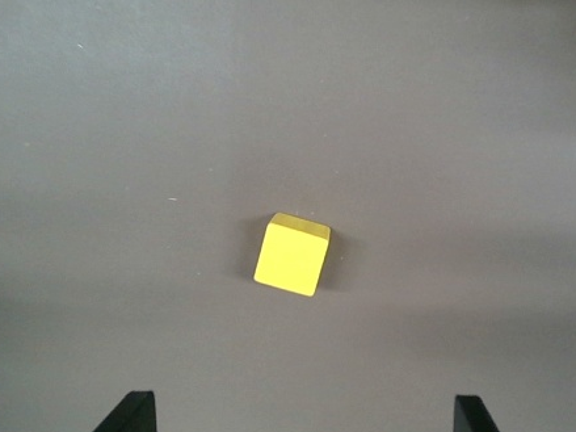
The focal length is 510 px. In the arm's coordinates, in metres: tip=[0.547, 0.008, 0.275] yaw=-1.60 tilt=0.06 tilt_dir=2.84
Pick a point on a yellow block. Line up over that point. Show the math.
Yellow block: at (294, 246)
Where the gripper would land: (330, 248)
Gap right in the image ≈ -0.028 m
Gap up in the image ≈ 0.002 m
Image right, in the arm's axes = (cos(yaw), sin(yaw)) = (cos(-1.60), sin(-1.60)) = (-0.029, -1.000)
Image up, in the arm's axes = (-sin(yaw), cos(yaw)) = (1.000, -0.029)
Move = gap right × image right + gap up × image up = -0.028 × (-0.029, -1.000) + 0.002 × (1.000, -0.029) = (0.003, 0.028) m
New position = tip + move = (0.547, 0.008) + (0.003, 0.028) = (0.550, 0.036) m
Distance to move = √(0.003² + 0.028²) = 0.028 m
Lined up before the move (within 0.02 m)? 0.028 ≥ 0.02, so no
